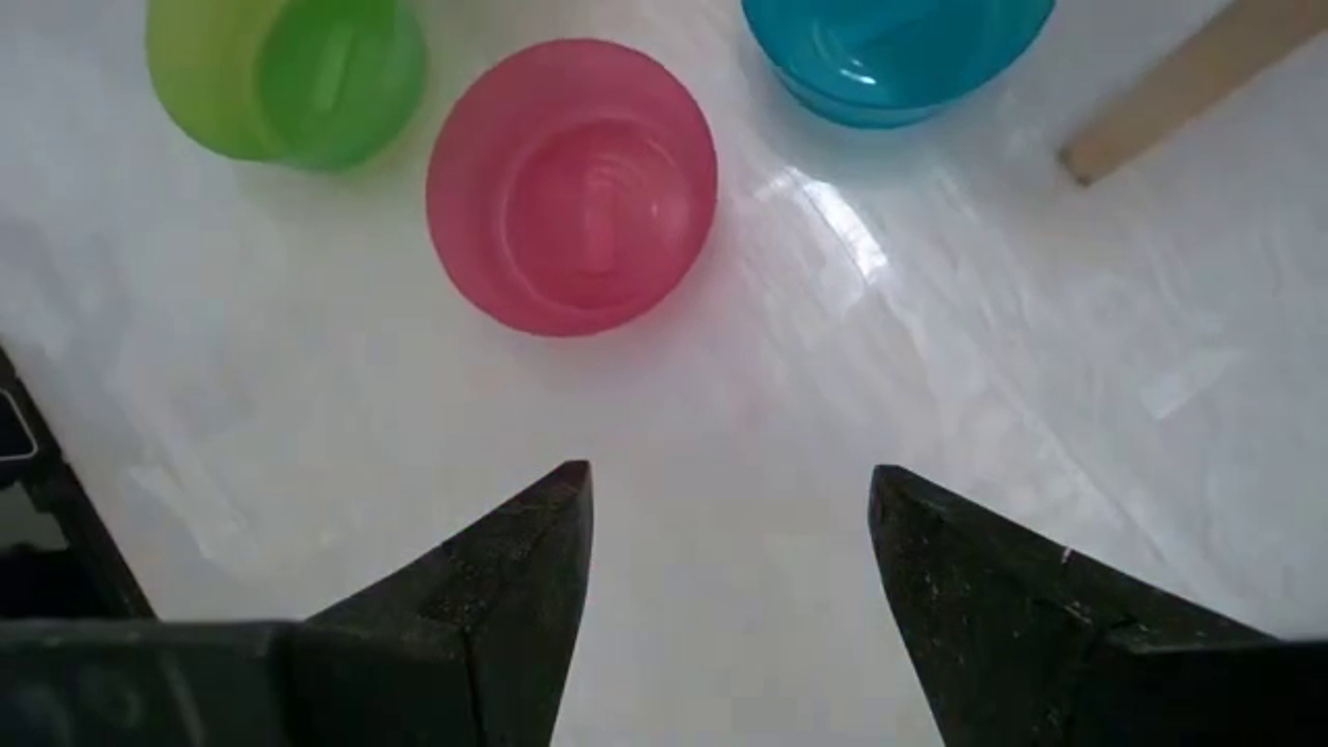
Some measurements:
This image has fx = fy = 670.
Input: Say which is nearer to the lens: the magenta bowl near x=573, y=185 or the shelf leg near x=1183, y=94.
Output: the shelf leg
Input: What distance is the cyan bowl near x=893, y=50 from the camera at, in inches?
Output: 11.7 inches
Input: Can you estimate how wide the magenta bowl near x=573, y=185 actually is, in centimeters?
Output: 12.5 centimeters
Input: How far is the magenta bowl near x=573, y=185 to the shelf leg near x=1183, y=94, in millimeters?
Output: 238 millimeters
